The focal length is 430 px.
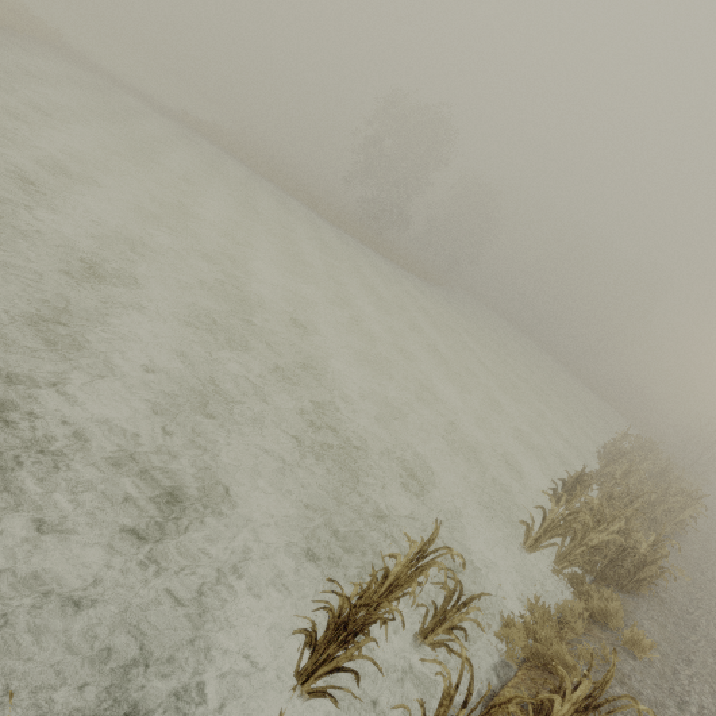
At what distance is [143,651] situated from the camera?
12.5ft

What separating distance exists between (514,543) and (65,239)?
1108cm

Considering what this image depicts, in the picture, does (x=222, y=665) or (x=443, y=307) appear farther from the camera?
(x=443, y=307)

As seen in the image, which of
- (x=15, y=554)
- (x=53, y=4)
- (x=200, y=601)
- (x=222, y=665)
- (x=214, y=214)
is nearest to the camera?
(x=15, y=554)

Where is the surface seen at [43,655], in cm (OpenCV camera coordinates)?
(-242, 229, 339)

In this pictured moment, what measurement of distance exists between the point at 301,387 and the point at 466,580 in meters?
4.77

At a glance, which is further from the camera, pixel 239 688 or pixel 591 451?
pixel 591 451

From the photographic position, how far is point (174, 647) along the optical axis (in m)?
3.98

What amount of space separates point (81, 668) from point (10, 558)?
1.12m

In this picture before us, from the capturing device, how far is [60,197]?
9751 millimetres

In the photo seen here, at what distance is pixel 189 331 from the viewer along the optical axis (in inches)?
334

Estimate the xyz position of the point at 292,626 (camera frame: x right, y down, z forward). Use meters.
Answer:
(-0.71, 2.92, 4.83)

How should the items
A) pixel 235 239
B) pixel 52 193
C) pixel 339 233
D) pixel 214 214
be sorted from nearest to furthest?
pixel 52 193 < pixel 235 239 < pixel 214 214 < pixel 339 233

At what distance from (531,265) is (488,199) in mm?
25975

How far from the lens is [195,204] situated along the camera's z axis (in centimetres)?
1598

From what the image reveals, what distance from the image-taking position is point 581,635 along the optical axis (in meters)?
7.16

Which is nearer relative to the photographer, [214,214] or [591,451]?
[214,214]

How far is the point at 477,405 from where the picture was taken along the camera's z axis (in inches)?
641

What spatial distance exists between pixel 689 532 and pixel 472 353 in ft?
39.0
